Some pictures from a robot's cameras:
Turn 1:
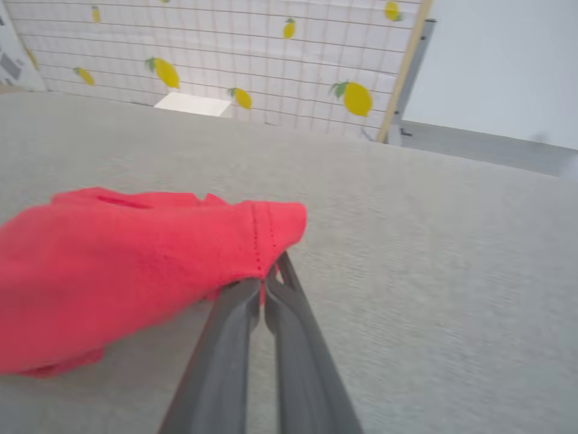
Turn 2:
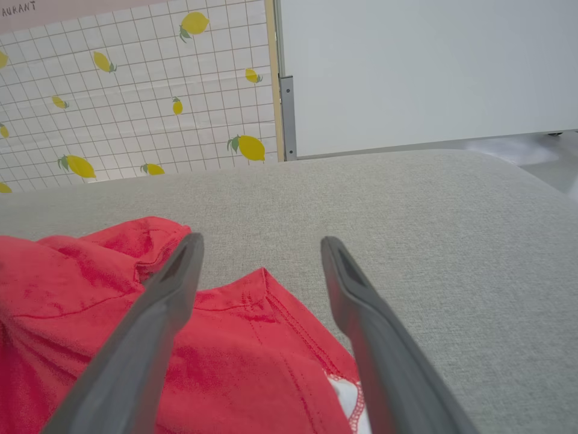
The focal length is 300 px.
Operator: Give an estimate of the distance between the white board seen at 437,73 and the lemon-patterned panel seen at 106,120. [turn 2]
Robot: about 41.4in
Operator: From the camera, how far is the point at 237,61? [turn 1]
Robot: about 32.5in
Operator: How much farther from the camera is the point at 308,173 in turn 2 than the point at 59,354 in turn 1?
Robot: 11.7in
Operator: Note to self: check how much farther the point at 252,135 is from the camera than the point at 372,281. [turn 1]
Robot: about 5.6in
